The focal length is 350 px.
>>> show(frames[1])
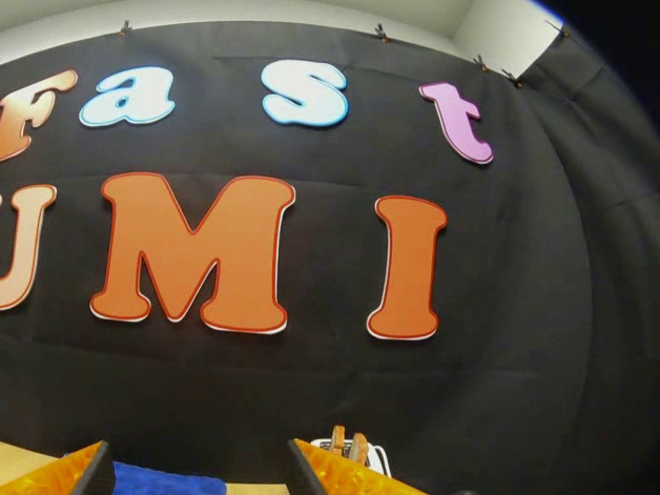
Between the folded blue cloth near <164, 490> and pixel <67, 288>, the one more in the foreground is the folded blue cloth near <164, 490>.
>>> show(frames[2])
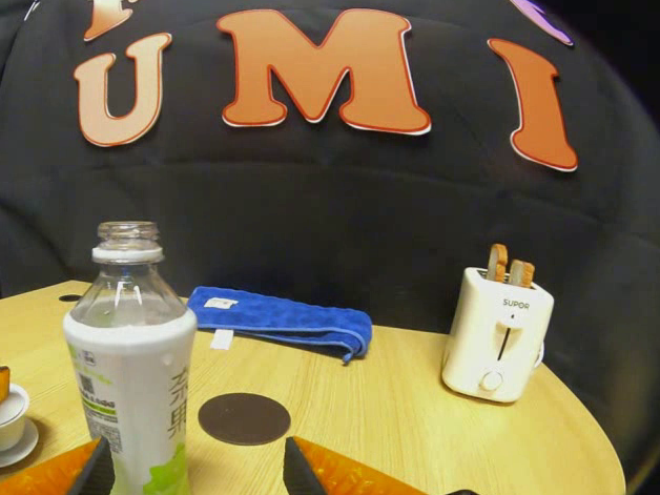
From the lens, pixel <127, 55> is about 53cm away.
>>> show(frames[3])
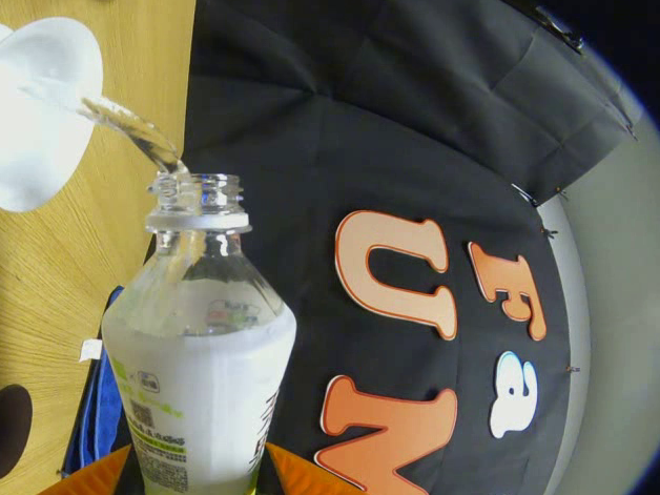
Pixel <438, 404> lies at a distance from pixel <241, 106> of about 77cm.
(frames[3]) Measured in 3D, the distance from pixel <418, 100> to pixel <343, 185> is 37cm.
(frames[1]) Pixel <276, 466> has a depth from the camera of 50cm.
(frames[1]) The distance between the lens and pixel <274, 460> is 50cm.
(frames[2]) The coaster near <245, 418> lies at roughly 28cm from the camera.
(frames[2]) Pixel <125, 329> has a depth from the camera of 10cm.
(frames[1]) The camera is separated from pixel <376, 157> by 67cm.
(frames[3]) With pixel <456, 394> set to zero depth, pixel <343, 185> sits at 14cm.
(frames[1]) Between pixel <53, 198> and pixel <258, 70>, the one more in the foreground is pixel <53, 198>.
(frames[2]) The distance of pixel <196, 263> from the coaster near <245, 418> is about 39cm.
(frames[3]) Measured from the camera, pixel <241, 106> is 66cm away.
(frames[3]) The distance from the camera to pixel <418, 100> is 79cm.
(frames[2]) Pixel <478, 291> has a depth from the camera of 36cm.
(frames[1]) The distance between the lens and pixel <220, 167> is 57cm.
